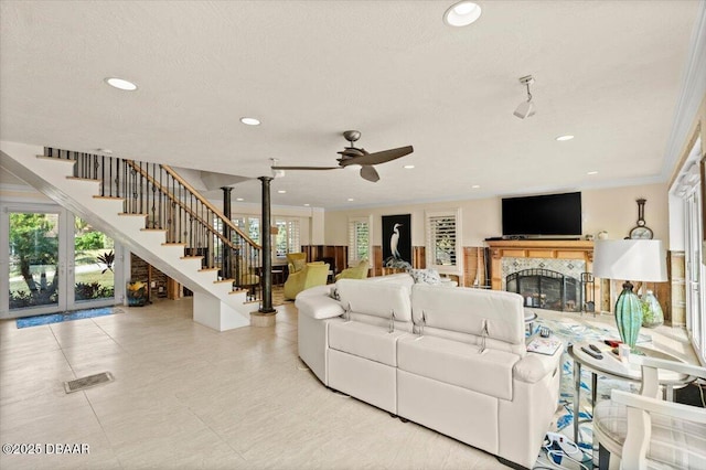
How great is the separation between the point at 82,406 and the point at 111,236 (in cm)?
317

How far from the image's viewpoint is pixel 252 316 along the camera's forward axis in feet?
18.3

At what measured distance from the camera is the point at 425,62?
76.4 inches

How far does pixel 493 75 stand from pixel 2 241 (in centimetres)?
842

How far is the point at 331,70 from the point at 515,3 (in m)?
1.04

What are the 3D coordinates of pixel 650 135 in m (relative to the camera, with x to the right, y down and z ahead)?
(3.08, -1.04, 3.34)

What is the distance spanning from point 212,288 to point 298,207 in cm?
573

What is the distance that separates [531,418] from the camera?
6.57 feet

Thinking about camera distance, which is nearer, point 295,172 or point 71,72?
point 71,72

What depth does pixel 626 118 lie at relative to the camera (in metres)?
2.86

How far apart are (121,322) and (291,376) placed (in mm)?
4213

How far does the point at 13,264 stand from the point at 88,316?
5.34ft

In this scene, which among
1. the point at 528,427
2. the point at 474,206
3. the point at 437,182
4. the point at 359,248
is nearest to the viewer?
the point at 528,427

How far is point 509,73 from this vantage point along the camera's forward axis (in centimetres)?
207

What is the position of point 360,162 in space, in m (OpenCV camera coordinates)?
(0.07, -0.67, 2.99)

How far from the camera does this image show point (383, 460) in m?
2.16

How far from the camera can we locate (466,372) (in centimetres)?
224

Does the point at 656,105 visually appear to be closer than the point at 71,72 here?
No

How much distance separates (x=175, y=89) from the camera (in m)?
2.28

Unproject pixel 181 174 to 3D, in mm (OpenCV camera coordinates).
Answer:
(-3825, -1340, 7172)

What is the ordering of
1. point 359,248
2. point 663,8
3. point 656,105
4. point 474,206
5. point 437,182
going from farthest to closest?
point 359,248, point 474,206, point 437,182, point 656,105, point 663,8

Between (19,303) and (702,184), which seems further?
(19,303)

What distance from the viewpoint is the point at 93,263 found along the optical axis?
7082 millimetres
